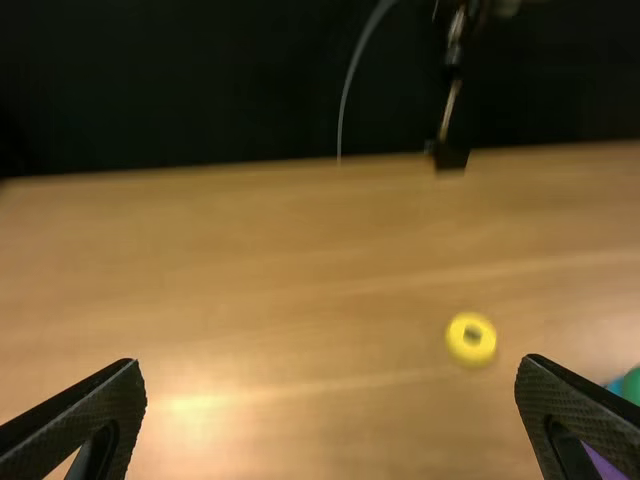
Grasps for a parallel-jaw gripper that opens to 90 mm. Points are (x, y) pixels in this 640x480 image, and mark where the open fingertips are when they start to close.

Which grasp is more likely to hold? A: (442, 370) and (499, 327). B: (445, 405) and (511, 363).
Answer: A

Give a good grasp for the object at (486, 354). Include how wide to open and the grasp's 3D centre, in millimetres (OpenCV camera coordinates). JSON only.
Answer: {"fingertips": [[436, 326], [502, 364]], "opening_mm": 67, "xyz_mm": [140, 102, 374]}

